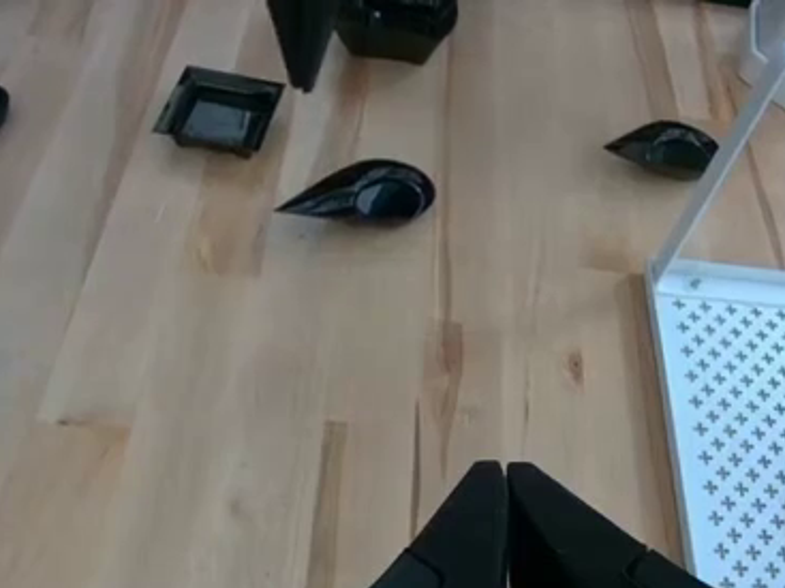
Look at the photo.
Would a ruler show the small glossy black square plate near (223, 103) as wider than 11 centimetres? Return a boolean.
False
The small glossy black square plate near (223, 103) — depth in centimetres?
It's 42.2 centimetres away.
